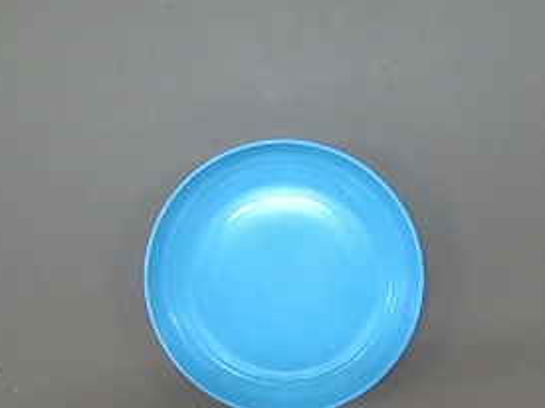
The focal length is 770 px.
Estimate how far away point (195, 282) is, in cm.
56.0
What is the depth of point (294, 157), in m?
0.542
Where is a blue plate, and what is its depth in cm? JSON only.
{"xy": [282, 264], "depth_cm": 55.9}
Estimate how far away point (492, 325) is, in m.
0.566
